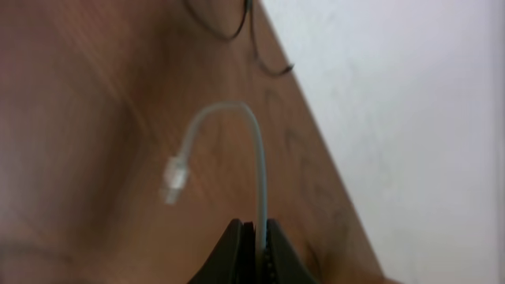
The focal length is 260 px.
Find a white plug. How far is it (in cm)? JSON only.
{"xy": [176, 173], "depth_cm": 42.6}
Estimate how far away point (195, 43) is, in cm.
43.5
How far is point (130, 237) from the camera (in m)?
0.38
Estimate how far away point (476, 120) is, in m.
0.44
